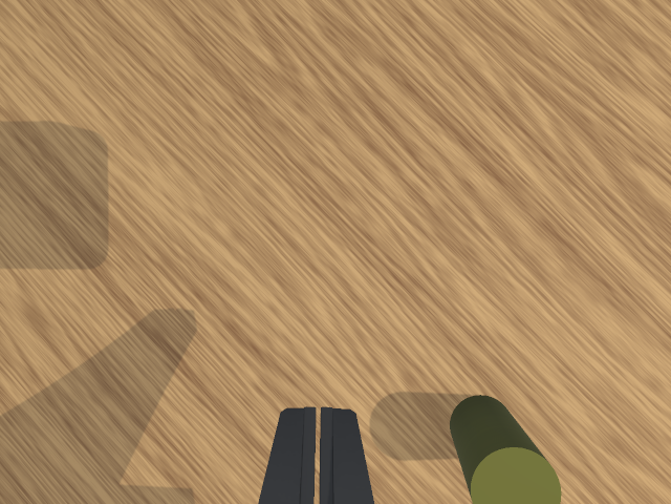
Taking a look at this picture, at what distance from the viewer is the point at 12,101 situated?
0.845ft

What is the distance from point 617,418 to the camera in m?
0.229

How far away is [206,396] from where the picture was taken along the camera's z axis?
9.65 inches

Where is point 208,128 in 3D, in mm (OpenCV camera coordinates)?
(-51, -49, 248)

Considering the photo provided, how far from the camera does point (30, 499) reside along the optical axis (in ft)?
0.825

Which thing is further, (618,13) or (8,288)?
(8,288)

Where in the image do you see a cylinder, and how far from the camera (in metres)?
[500, 456], 0.165 metres

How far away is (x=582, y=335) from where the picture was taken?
231mm

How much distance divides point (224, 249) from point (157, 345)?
0.047m

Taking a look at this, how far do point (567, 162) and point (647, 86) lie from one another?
0.131ft

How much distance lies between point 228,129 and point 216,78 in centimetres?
2.1

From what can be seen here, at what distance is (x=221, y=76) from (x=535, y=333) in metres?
0.158

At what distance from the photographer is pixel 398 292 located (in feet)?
0.783

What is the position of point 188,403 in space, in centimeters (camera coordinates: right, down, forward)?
(-5.9, 6.0, 24.6)

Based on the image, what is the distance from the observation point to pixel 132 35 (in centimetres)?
25.3

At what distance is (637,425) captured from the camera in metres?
0.228
